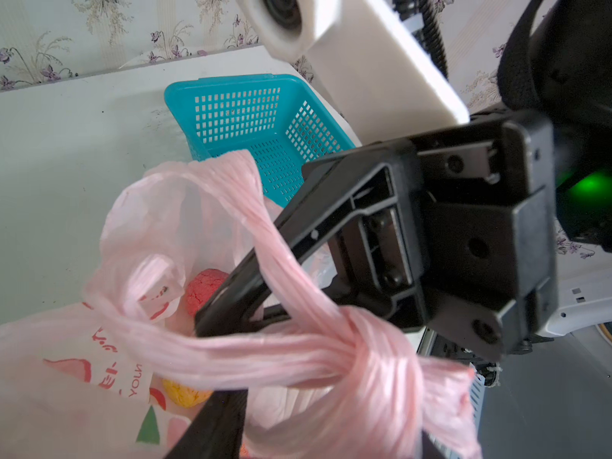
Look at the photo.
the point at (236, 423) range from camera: 76 millimetres
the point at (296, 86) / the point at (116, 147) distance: 320 millimetres
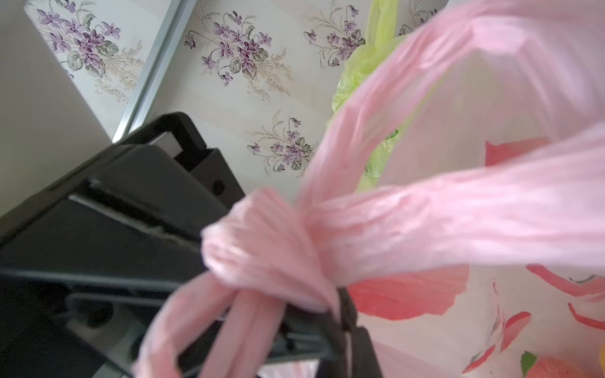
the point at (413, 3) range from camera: 594 millimetres
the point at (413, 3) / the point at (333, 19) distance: 175 millimetres
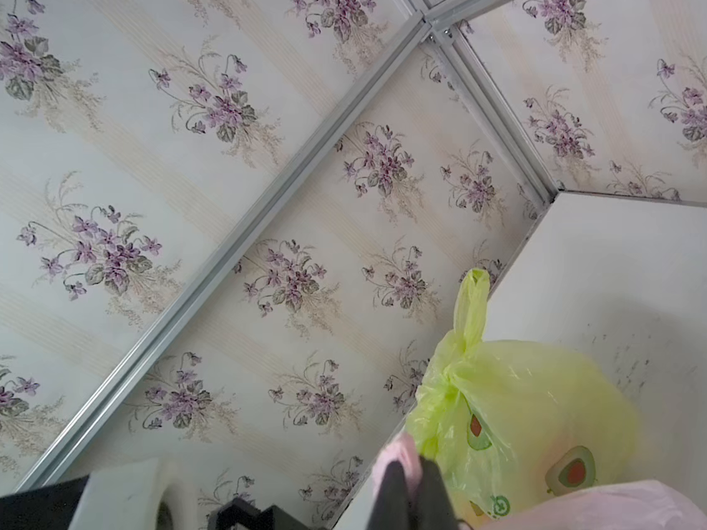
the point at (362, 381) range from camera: 754 millimetres
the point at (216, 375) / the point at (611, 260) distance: 609 millimetres
